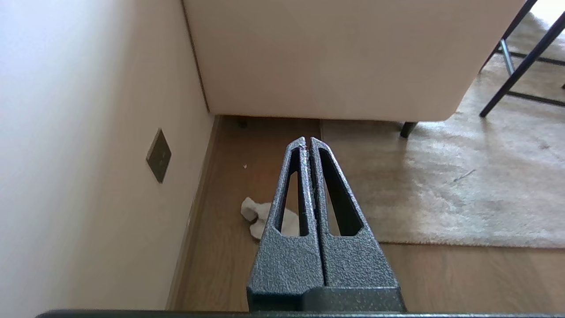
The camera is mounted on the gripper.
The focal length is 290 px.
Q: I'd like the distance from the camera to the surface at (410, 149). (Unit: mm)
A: About 1106 millimetres
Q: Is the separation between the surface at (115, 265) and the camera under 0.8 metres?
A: Yes
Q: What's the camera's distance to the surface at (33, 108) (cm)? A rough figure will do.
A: About 29 centimetres
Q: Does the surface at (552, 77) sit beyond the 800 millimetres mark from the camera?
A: Yes
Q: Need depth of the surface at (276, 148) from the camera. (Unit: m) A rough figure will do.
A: About 1.10 metres
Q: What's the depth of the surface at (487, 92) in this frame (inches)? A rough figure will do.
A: About 53 inches
